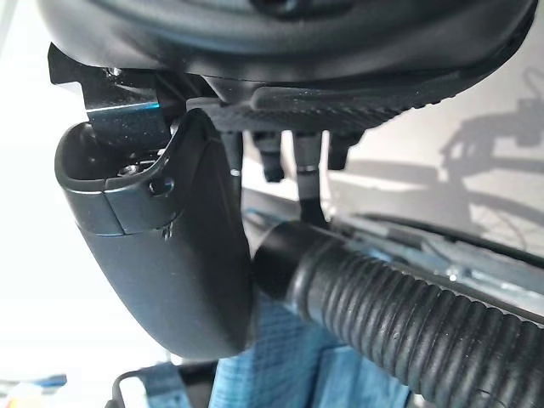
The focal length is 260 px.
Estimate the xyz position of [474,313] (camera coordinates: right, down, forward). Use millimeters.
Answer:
(49, 24, 61)

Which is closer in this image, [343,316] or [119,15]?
[119,15]

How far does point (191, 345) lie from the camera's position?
0.268 ft

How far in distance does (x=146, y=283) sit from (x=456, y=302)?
7.9 cm

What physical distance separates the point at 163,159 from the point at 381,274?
0.065m

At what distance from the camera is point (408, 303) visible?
0.067m

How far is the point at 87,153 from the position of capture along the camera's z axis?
0.201 ft

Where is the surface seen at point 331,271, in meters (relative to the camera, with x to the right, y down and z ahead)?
(0.019, 0.018, 0.079)

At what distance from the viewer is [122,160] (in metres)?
0.062

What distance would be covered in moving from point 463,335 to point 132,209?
0.262ft

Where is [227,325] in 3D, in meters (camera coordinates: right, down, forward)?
(-0.014, 0.035, 0.079)

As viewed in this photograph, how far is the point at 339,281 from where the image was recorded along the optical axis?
0.251 feet

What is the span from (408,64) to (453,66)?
0.011 meters

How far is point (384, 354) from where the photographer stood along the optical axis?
0.215ft

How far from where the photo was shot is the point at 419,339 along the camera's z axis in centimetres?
6.2

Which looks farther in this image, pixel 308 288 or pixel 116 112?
pixel 308 288

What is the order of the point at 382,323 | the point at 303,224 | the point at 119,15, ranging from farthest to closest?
the point at 303,224
the point at 382,323
the point at 119,15

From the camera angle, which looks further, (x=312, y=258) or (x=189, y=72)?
(x=312, y=258)

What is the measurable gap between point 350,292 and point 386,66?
2.24 inches

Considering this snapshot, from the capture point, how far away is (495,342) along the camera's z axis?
56 millimetres

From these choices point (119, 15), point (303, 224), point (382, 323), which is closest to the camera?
point (119, 15)

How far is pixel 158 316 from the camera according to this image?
7.5 cm

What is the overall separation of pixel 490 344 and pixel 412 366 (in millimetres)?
17
